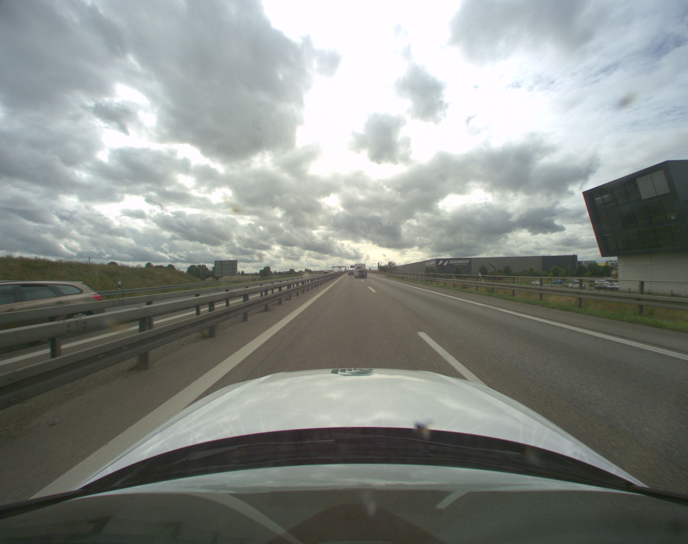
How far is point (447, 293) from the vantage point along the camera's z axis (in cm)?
1599

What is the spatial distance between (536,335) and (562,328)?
123 centimetres

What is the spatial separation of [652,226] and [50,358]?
80576 millimetres

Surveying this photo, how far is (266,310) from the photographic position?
1012 cm

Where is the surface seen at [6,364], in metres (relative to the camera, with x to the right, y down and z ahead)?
(-5.95, 1.62, 4.48)

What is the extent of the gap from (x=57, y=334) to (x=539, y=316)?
425 inches

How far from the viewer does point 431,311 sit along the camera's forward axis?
9500 millimetres

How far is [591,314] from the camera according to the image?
28.2ft

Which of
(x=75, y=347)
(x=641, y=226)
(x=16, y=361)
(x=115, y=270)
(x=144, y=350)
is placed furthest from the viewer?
(x=641, y=226)

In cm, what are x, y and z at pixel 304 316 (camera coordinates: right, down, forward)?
(-148, 154, 869)

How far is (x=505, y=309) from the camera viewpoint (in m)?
9.63

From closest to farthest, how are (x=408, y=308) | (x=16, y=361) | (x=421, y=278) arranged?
1. (x=16, y=361)
2. (x=408, y=308)
3. (x=421, y=278)

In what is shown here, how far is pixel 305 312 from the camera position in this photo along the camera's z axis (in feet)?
31.6

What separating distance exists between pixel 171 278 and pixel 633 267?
9615cm

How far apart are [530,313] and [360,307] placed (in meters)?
5.97

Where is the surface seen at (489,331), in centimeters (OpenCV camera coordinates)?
(339, 146, 622)

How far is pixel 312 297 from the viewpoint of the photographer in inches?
598

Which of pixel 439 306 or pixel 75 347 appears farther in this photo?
pixel 439 306

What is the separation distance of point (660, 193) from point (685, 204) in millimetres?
4292

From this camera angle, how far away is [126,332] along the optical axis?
6.89m

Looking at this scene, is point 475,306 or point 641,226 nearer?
point 475,306

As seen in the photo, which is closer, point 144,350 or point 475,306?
point 144,350

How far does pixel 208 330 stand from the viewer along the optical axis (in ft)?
20.6
